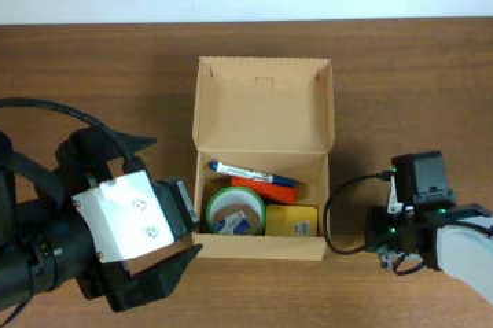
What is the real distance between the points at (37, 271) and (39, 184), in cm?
9.4
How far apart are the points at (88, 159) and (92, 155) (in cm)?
0.5
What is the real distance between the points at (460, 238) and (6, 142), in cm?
44.2
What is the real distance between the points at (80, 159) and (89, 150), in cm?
1.3
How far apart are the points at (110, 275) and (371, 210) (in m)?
0.48
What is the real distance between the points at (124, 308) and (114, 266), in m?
0.06
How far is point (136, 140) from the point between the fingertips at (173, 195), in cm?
6.0
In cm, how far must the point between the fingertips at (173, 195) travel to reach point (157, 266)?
6.3
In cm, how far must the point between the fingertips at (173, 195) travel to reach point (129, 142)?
6.5
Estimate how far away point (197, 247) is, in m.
0.53
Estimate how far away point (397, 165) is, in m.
0.77
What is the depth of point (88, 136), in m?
0.46
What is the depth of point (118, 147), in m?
0.49
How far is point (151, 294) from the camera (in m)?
0.48
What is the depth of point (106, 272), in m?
0.46
